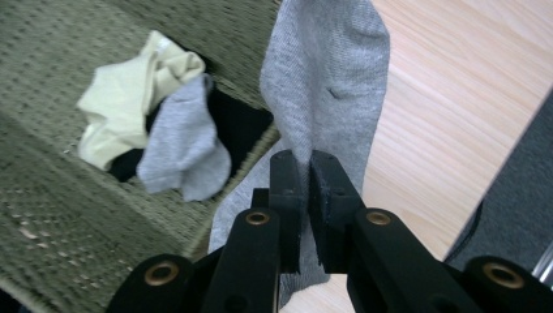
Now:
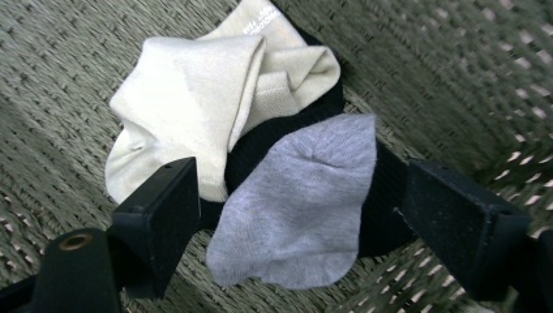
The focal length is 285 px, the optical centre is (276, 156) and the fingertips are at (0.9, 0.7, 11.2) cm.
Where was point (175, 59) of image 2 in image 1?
[113, 73]
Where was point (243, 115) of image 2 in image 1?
[149, 92]
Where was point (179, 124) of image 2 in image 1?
[117, 106]
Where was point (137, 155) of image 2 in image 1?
[96, 130]
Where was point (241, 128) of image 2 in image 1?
[149, 99]
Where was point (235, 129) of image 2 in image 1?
[145, 100]
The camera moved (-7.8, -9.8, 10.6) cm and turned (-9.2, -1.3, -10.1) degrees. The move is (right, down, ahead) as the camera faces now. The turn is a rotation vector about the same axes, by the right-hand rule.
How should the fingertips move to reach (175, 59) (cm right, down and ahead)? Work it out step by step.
Same point in image 1: (113, 73)
Lens distortion: small
With the camera's turn undone = (113, 73) rotated by (9.2, 1.3, 10.1) degrees = (132, -7)
Shift in y = -7 - 59 = -66 px
Pixels from centre = -7 - 156 = -163 px
Depth = (focal length × move down - pixels from centre × move ahead) / shift = (285 × (-9.8) - (-163) × 10.6) / (-66) = (-2793 - (-1727.8)) / (-66) = -1065.2 / (-66) = 16.1 cm
Right of the camera = (x - centre x) × depth / focal length = (175 - 276) × 16.1 / 285 = -5.7 cm
Down from the camera = (y - centre y) × depth / focal length = (59 - 156) × 16.1 / 285 = -5.5 cm
Offset = (right, down, depth) - fingertips = (-5.7, -5.5, 16.1) - (0.9, 0.7, 11.2) = (-6.6, -6.2, 4.9) cm
Would closing now pinch that exact spot? no
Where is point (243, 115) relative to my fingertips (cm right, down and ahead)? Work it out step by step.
Same point in image 1: (149, 92)
Lens distortion: small
With the camera's turn undone = (149, 92) rotated by (9.2, 1.3, 10.1) degrees = (168, 20)
Shift in y = 20 - 115 = -95 px
Pixels from centre = 20 - 156 = -136 px
Depth = (focal length × move down - pixels from centre × move ahead) / shift = (285 × (-9.8) - (-136) × 10.6) / (-95) = (-2793 - (-1441.6)) / (-95) = -1351.4 / (-95) = 14.2 cm
Right of the camera = (x - centre x) × depth / focal length = (243 - 276) × 14.2 / 285 = -1.6 cm
Down from the camera = (y - centre y) × depth / focal length = (115 - 156) × 14.2 / 285 = -2.0 cm
Offset = (right, down, depth) - fingertips = (-1.6, -2.0, 14.2) - (0.9, 0.7, 11.2) = (-2.5, -2.7, 3.0) cm
Would closing now pinch that exact spot? no
